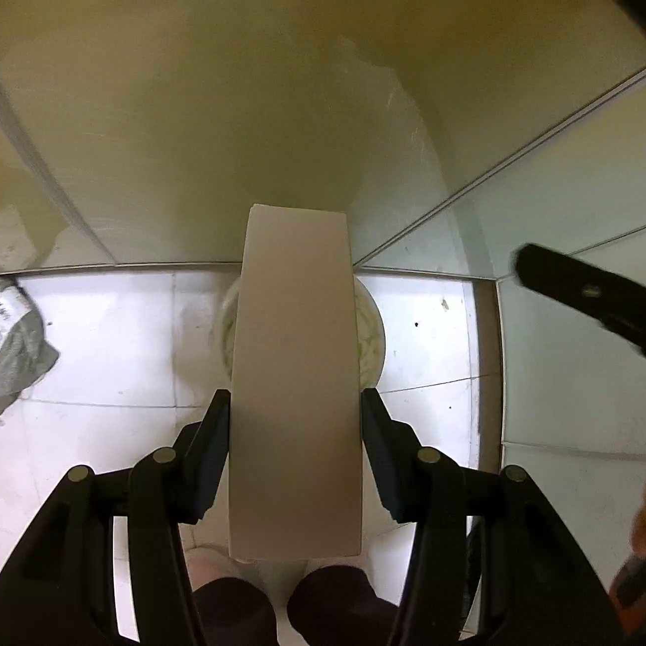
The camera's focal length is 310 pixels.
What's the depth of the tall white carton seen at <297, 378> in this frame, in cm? Approx. 11.9 cm
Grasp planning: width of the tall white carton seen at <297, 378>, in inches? Approx. 2.0 in
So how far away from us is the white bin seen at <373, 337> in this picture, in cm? Approx. 33.6 cm
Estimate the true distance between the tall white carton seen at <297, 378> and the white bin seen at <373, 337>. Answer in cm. Approx. 23.2 cm
